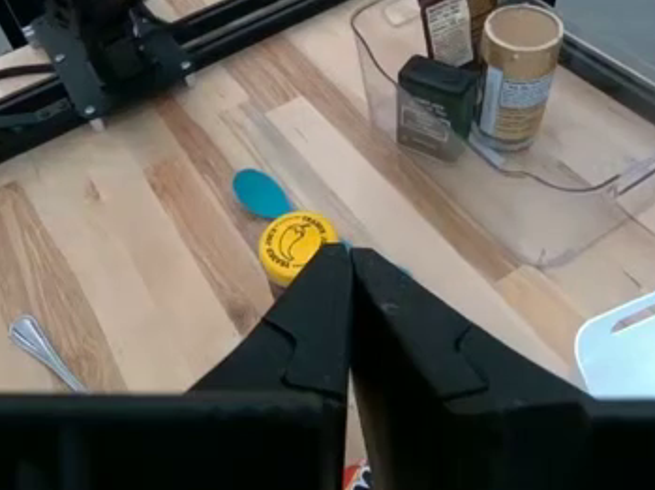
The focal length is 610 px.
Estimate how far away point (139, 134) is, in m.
0.608
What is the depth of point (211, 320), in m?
0.463
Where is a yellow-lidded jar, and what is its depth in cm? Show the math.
Location: (299, 231)
Endpoints: (265, 268), (321, 216)
Size in pixels = √((321 - 265)² + (268 - 216)²) = 76 px
True size ≈ 4.7 cm
Distance = focal length × true size / size in pixels = 610 × 4.7 / 76 = 37.7 cm
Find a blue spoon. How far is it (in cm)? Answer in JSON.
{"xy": [261, 196], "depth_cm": 52.6}
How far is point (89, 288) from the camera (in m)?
0.494
